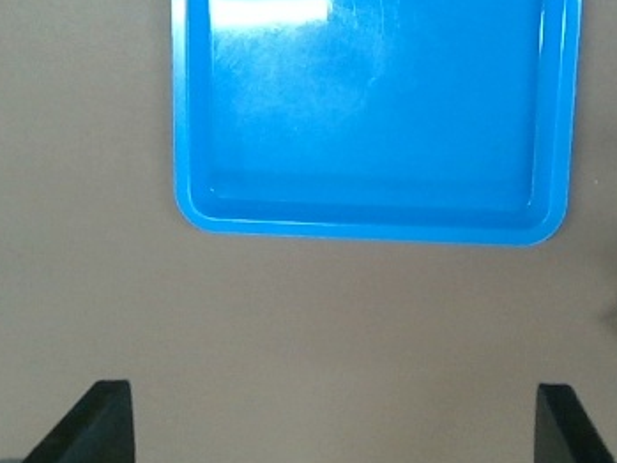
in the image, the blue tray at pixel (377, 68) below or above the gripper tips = above
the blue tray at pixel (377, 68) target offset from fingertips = right by 1.0cm, up by 10.6cm and forward by 43.5cm
